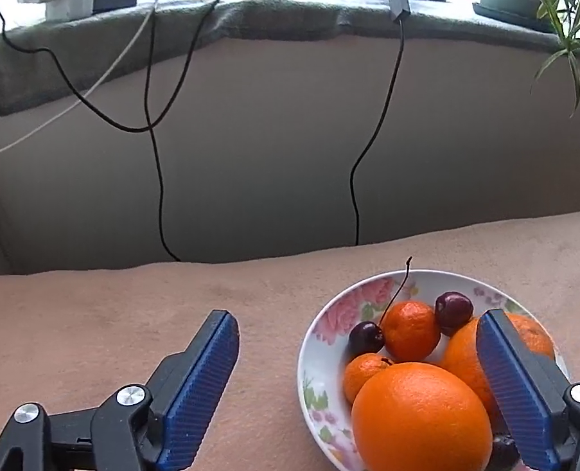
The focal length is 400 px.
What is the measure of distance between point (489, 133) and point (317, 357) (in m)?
0.404

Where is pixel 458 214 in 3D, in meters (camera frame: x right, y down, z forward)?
(0.248, -0.030, 0.547)

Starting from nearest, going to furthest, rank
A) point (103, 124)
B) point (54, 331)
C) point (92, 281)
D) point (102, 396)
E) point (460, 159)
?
point (102, 396) < point (54, 331) < point (92, 281) < point (103, 124) < point (460, 159)

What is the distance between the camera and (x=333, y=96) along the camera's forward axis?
403 millimetres

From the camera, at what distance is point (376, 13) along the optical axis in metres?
0.360

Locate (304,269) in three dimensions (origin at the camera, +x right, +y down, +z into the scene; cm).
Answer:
(1.2, 2.9, 33.5)

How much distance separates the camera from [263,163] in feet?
1.427

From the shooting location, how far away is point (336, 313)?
10.27 inches

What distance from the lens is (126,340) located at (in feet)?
0.890

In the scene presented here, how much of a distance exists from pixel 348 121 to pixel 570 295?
0.297 metres

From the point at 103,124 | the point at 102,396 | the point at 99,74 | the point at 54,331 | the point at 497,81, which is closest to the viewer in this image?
the point at 102,396

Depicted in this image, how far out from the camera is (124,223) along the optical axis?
0.450 m

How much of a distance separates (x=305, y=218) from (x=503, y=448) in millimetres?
366

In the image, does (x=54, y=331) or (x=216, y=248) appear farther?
(x=216, y=248)

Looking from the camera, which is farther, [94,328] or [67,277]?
[67,277]

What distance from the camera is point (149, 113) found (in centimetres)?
37.9

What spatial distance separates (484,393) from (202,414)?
0.547ft

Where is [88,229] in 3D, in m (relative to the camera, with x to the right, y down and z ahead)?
(-0.254, -0.004, 0.449)

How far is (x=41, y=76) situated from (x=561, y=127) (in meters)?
0.700

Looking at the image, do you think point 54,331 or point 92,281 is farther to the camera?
point 92,281

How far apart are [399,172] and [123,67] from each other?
346mm

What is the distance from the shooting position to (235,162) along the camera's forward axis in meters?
0.428

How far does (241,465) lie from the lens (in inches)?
8.09
